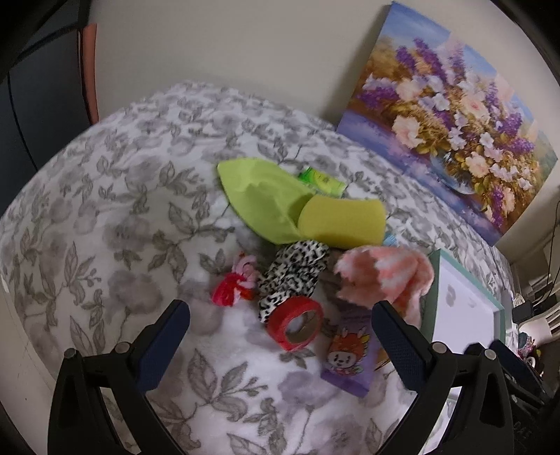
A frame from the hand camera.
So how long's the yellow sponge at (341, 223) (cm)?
Estimated 9.9 cm.
